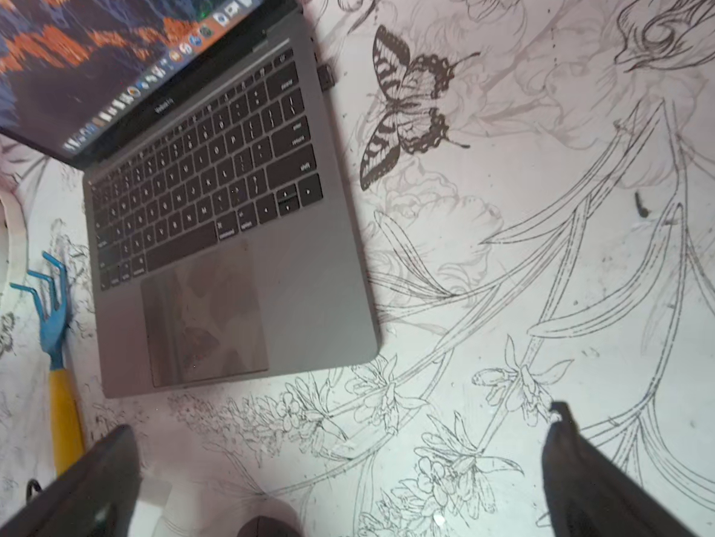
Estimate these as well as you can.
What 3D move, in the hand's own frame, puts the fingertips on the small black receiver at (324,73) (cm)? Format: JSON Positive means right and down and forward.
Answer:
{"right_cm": -1.1, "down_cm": -4.8, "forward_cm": 21.1}
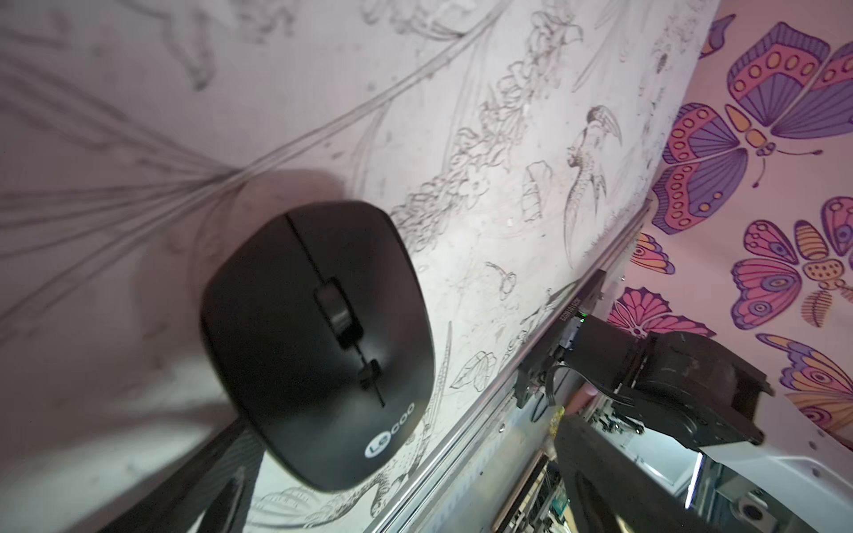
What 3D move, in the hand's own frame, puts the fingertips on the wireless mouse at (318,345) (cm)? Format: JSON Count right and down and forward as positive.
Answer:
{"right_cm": -2.2, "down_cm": -4.0, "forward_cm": -0.8}
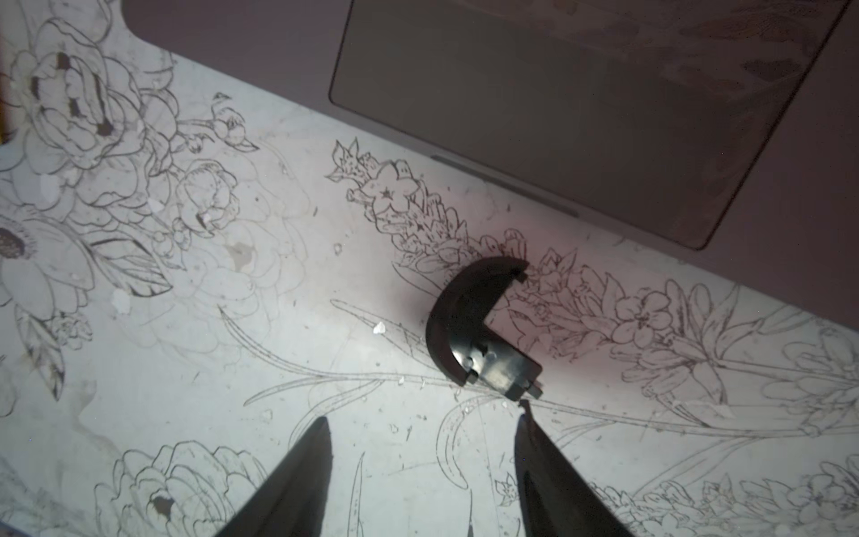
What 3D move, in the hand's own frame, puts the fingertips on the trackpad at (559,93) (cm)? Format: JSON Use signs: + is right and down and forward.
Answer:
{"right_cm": 4.3, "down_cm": -9.0, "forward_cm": 4.8}
